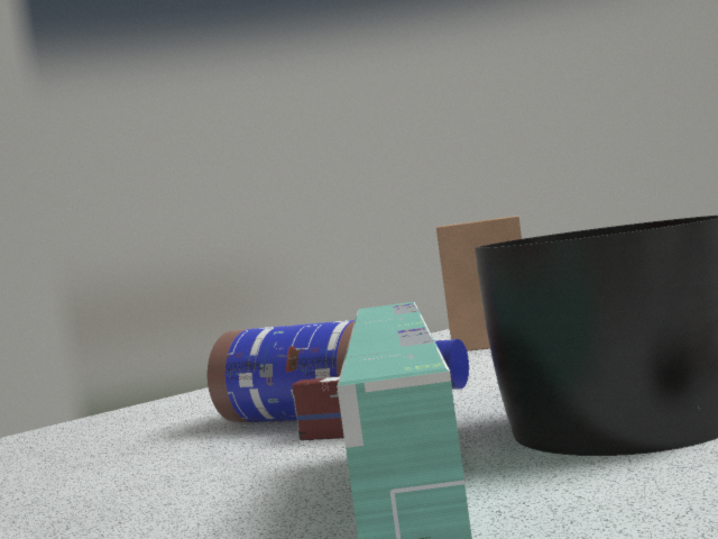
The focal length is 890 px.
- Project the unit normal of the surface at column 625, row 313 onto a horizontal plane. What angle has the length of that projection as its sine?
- 88°.
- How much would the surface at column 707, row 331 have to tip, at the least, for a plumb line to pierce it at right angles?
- 87°.
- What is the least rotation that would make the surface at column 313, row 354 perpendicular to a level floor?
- 30°.
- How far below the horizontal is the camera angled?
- 2°.
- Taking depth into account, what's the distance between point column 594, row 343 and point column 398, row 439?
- 188 millimeters.
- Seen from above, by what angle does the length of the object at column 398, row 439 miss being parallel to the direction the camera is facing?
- 2°.
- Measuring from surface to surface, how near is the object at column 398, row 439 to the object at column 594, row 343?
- 34 millimeters.
